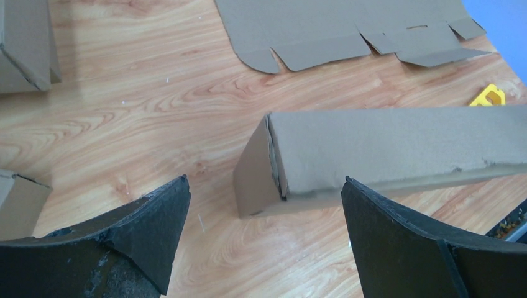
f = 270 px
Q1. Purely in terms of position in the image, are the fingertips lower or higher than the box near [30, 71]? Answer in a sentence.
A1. In the image, the fingertips appear lower than the box near [30, 71].

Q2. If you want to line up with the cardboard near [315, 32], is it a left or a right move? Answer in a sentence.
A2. Relative to the end effector, the cardboard near [315, 32] falls on the right.

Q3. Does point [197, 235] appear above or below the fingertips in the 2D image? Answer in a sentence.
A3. Point [197, 235] appears below the fingertips in the 2D image.

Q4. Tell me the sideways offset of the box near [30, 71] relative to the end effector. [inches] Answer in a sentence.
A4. To line the gripper up with the box near [30, 71], it needs to move 8.5 inches left.

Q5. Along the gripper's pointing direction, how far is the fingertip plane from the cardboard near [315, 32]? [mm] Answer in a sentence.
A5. The approach depth from the fingertips to the cardboard near [315, 32] is about 374 millimeters.

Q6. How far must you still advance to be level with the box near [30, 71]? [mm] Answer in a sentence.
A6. Only counting the approach direction, the box near [30, 71] is forward of the fingertip plane by 127 millimeters.

